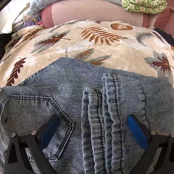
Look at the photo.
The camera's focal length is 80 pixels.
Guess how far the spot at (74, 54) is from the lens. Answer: Roughly 18.4 cm.
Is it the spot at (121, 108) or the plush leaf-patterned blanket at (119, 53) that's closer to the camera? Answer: The spot at (121, 108).
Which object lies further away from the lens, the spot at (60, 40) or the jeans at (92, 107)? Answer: The spot at (60, 40).
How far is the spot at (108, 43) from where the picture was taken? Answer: Roughly 20.5 cm.
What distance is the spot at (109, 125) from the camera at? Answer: Roughly 9.1 cm.
